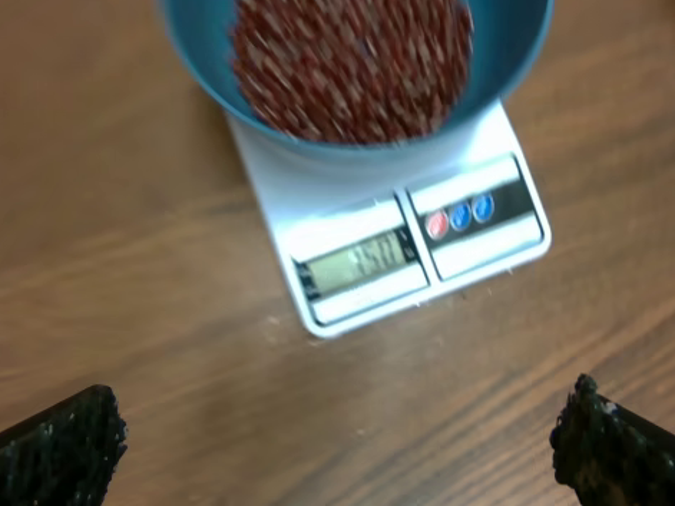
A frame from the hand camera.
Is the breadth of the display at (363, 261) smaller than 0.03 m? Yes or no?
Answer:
Yes
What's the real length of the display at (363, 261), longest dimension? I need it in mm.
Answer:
53 mm
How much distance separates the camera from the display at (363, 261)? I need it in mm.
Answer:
261 mm
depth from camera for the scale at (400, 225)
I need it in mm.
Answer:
263 mm
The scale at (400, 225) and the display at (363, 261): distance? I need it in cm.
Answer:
2.9 cm
